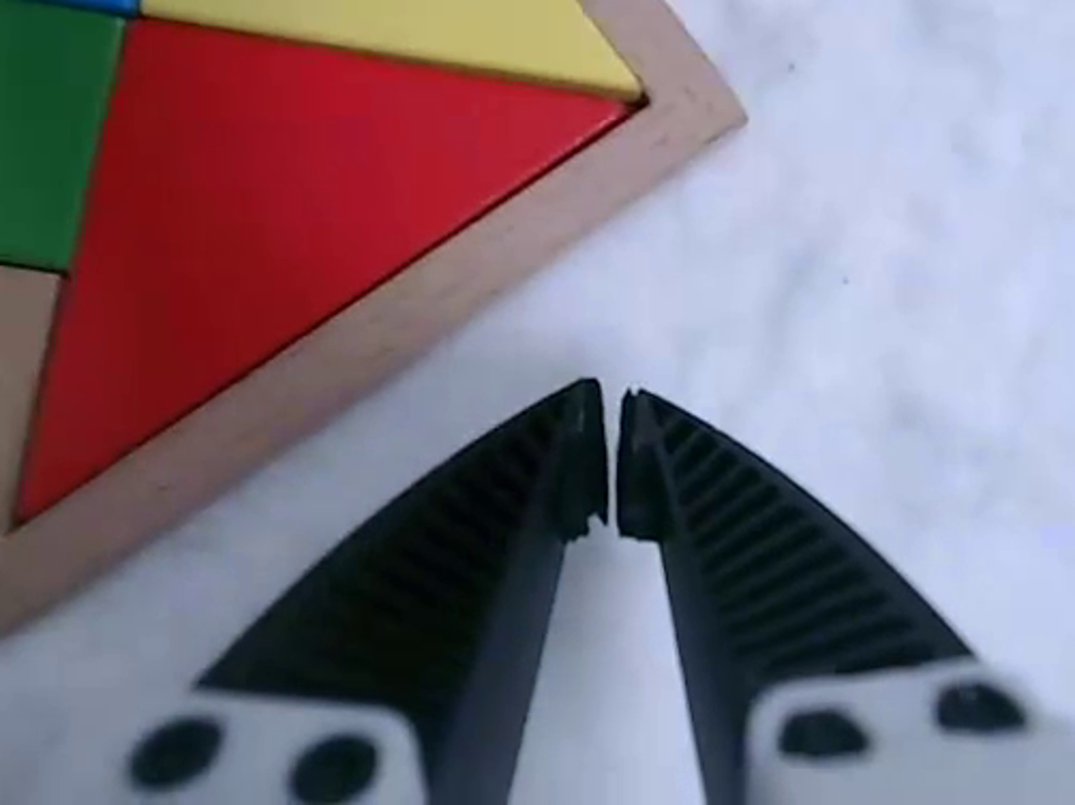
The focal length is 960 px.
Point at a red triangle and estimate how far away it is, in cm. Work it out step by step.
Position in the image: (277, 174)
Edge pixels: (131, 28), (326, 317)
Apparent size = √((326 − 131)² + (317 − 28)²) = 349 px
Real size ≈ 4.6 cm
Depth = focal length × real size / apparent size = 960 × 4.6 / 349 = 12.7 cm
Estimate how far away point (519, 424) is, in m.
0.121
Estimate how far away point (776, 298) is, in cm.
13.6
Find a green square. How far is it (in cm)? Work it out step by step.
Position in the image: (39, 61)
Edge pixels: (6, 261), (45, 5)
Apparent size = √((45 − 6)² + (261 − 5)²) = 259 px
Real size ≈ 3.4 cm
Depth = focal length × real size / apparent size = 960 × 3.4 / 259 = 12.6 cm
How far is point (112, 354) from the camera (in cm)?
12.5
